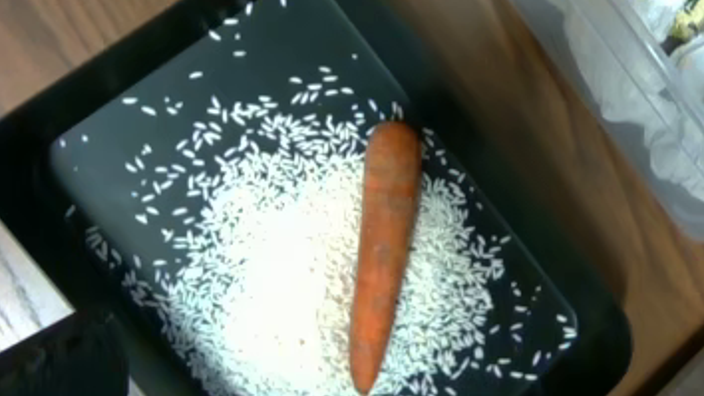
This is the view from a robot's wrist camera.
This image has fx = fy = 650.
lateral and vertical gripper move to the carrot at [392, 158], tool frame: left: 15 millimetres, down: 85 millimetres
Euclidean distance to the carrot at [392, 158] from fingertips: 216 millimetres
